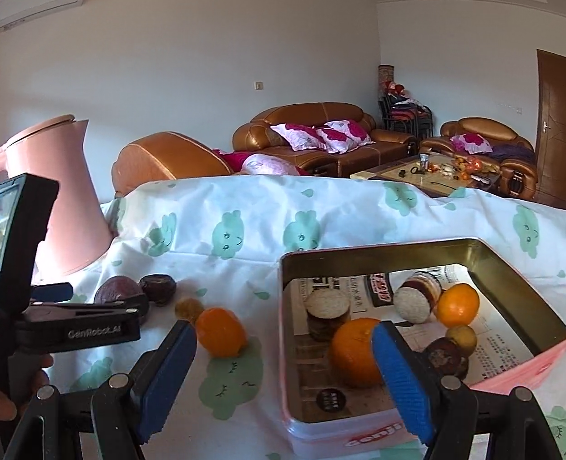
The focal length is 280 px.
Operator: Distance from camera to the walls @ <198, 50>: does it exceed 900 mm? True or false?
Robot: True.
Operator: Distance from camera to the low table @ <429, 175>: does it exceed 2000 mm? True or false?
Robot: False.
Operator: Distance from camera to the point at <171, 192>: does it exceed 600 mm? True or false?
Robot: False.
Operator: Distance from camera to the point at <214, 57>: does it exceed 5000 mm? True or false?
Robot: False.
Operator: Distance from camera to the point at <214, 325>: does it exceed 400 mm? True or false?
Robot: False.
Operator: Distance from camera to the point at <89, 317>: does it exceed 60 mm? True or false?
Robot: True.
